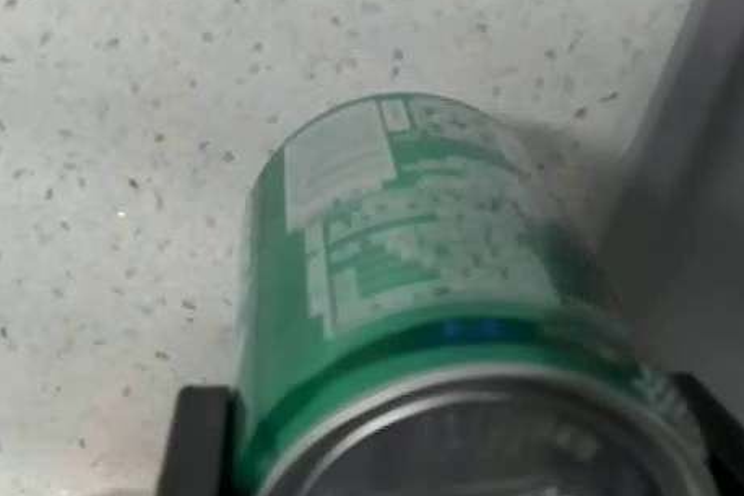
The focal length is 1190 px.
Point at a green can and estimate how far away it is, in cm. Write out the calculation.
Position in the image: (470, 451)
Endpoints: (239, 411), (674, 391)
Size in the image = √((674 - 239)² + (411 - 391)²) = 435 px
True size ≈ 5.1 cm
Distance = focal length · true size / size in the image = 1190 · 5.1 / 435 = 14.0 cm
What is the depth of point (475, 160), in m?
0.18
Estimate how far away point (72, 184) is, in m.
0.26
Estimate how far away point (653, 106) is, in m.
0.23
